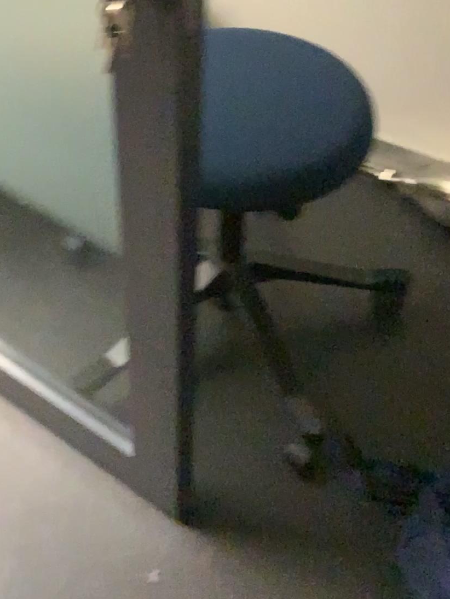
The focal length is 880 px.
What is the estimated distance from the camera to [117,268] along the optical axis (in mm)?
1104

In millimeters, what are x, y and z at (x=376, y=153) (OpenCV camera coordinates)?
(340, -328, 1969)

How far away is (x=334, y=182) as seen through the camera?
122 cm

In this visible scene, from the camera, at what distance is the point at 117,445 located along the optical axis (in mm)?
1436

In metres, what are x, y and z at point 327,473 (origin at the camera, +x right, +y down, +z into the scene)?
(0.16, 0.28, 1.47)

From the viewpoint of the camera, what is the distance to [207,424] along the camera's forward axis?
153 cm

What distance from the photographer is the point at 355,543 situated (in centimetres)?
140

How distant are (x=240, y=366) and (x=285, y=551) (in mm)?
362

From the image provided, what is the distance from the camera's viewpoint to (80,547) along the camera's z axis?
137 cm

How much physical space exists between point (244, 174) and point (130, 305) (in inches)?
9.6

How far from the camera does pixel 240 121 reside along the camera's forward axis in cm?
125

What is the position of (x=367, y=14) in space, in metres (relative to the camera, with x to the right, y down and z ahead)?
(0.30, -0.59, 1.78)

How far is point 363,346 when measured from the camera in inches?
65.2

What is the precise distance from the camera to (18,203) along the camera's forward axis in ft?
5.95
